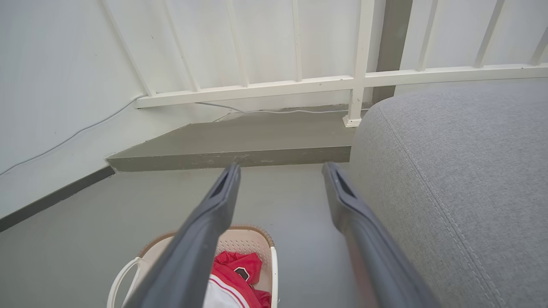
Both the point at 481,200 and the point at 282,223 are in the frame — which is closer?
the point at 481,200

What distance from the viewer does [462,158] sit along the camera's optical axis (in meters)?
0.247

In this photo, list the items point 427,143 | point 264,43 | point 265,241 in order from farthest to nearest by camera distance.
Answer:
point 264,43 > point 265,241 > point 427,143

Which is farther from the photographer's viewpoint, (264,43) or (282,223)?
(264,43)

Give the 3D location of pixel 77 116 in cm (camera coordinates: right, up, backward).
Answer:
(-69.9, 12.7, -71.5)

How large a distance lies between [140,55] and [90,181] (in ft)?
1.773

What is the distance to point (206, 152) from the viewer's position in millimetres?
783

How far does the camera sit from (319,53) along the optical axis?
884 millimetres

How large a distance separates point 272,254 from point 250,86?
57.7cm

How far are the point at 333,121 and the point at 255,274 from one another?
2.055 ft

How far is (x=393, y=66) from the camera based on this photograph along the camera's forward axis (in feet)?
2.809

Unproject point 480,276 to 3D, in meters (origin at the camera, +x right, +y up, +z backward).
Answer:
(0.174, -0.105, -0.167)

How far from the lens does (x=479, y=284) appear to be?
0.539 ft

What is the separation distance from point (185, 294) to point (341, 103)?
1.008m

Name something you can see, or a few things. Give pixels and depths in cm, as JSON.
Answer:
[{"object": "basket", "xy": [256, 244], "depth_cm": 45.4}]

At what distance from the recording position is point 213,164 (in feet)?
2.640

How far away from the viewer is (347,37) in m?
0.837

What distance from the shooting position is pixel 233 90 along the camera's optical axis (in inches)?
29.97
